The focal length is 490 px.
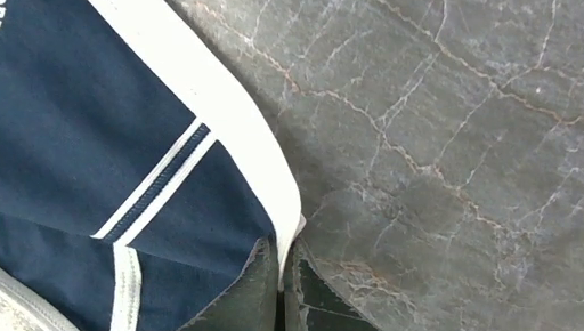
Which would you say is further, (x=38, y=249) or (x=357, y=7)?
(x=38, y=249)

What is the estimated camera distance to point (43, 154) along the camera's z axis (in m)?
0.160

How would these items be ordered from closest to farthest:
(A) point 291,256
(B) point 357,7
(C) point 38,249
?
1. (A) point 291,256
2. (B) point 357,7
3. (C) point 38,249

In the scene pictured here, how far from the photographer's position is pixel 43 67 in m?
0.155

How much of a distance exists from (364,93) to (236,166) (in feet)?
0.148

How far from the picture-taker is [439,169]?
153mm

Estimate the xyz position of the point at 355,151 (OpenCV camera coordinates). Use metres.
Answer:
(0.020, -0.004, 0.155)

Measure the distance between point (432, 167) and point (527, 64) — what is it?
0.131ft

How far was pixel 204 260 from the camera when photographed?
0.161 meters

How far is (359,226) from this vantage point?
15.8 centimetres

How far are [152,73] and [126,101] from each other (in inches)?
0.48

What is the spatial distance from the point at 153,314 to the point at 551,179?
0.451 ft

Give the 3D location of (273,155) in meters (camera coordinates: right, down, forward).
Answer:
(-0.006, -0.003, 0.154)

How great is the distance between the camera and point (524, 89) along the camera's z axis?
0.146 m

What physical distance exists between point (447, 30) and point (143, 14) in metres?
0.090

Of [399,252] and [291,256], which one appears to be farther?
[399,252]

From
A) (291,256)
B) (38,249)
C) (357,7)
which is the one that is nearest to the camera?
(291,256)

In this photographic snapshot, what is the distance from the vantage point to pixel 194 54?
5.94 inches

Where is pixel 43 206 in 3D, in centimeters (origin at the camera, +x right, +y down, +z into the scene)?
(-8.2, 1.4, 16.2)

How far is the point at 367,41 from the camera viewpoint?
0.149m

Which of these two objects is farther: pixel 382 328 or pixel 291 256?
pixel 382 328

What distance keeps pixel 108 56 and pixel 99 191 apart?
4.3cm

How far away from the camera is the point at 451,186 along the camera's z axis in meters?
0.153
